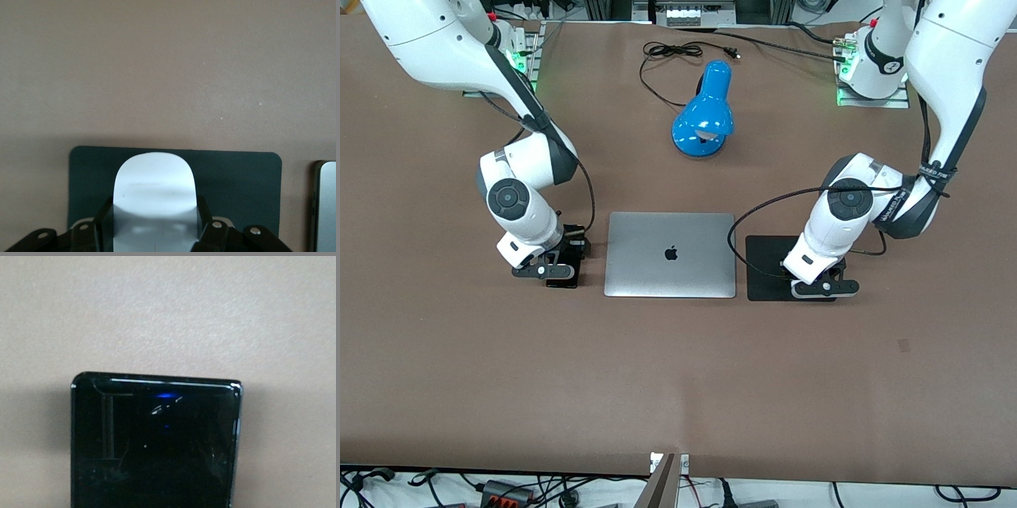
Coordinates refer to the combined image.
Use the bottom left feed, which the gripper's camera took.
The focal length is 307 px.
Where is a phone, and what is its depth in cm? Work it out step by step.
Pixel: (152, 488)
Edges: (71, 493), (232, 494)
Size in the image = √((232 − 71)² + (494 − 493)²) = 161 px
True size ≈ 6.9 cm
Depth = focal length × true size ÷ size in the image = 307 × 6.9 ÷ 161 = 13.2 cm
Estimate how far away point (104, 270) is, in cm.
13.2
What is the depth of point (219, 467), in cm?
12.9
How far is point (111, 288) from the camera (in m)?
0.133
